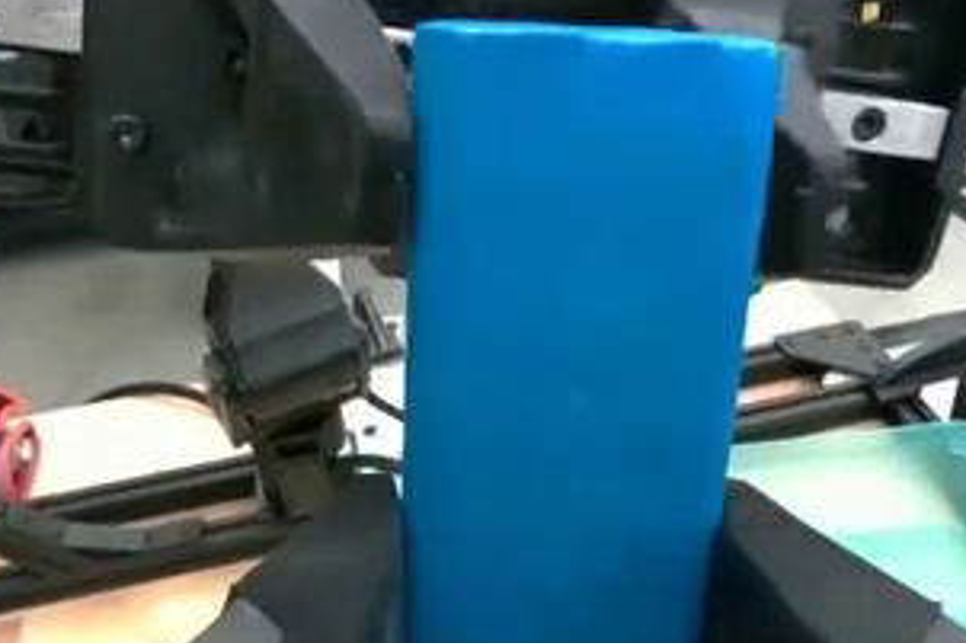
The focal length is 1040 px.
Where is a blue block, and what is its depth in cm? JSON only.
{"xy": [590, 126], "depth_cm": 8.2}
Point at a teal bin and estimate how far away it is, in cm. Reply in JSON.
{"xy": [910, 494], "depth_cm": 59.4}
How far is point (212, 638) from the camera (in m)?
0.069
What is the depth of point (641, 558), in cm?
9.3
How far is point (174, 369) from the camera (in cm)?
220.3
